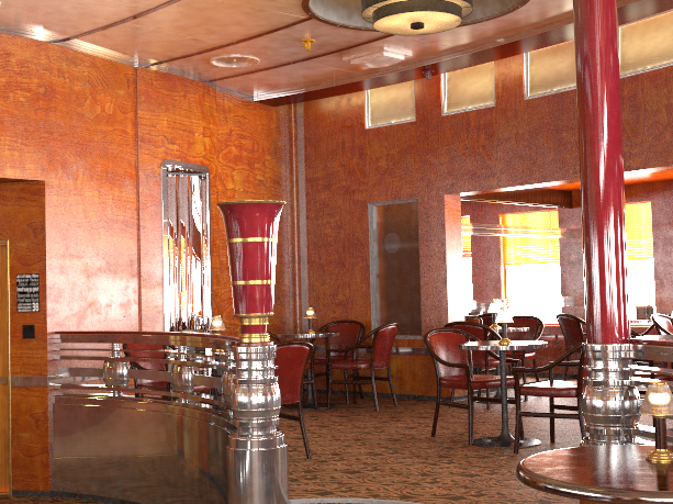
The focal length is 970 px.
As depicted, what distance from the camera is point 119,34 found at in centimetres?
767

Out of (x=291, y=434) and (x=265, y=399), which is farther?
(x=291, y=434)

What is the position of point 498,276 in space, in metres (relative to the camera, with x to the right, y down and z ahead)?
(1.76, 0.26, 10.61)

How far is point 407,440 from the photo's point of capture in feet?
23.9

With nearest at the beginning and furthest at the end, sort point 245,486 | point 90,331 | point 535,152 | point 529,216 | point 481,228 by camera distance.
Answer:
point 245,486 < point 90,331 < point 535,152 < point 481,228 < point 529,216

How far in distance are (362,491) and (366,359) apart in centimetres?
403

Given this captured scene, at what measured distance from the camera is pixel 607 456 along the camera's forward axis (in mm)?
3288

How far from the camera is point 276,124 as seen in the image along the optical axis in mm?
10677

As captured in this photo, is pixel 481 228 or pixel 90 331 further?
pixel 481 228

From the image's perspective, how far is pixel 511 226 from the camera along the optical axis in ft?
35.4

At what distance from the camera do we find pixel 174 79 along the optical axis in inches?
350

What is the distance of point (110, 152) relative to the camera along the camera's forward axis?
825 centimetres

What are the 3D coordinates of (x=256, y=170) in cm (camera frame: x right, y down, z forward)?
(-85, -86, 1028)

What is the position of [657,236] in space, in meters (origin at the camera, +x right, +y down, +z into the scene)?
(3.60, -0.17, 11.03)

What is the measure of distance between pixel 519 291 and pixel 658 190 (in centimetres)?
194

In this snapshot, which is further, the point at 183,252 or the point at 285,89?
the point at 285,89

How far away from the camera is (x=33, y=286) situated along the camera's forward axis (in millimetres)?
7556

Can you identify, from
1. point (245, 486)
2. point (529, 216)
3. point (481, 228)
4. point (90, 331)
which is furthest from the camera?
point (529, 216)

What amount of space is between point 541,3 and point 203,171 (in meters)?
3.62

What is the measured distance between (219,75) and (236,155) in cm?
101

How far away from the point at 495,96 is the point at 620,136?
466 centimetres

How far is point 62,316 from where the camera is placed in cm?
767

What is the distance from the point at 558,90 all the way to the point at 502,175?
3.13 feet
